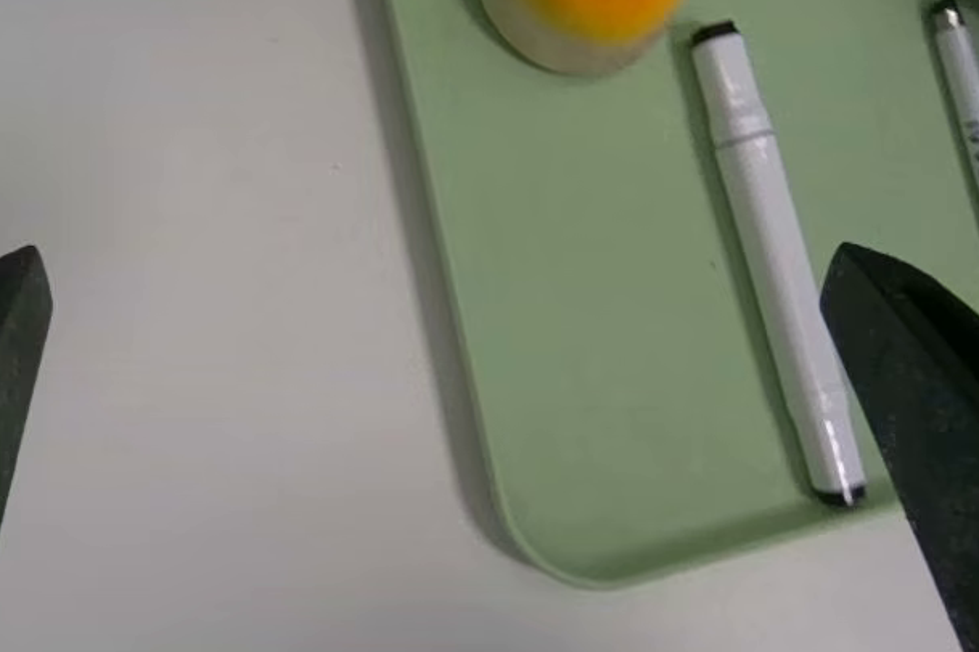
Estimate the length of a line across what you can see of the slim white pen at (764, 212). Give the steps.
Real size ~ 15.5 cm
Edges: (711, 27), (848, 506)
Size in pixels = sqrt((848 - 711)**2 + (506 - 27)**2) = 498 px
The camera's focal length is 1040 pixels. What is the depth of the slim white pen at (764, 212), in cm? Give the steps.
Depth = focal length * real size / size in pixels = 1040 * 15.5 / 498 = 32.4 cm
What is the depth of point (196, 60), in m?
0.304
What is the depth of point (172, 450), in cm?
29.7
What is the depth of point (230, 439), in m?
0.300
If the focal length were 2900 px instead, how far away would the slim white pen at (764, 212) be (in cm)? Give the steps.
Depth = focal length * real size / size in pixels = 2900 * 15.5 / 498 = 90.3 cm
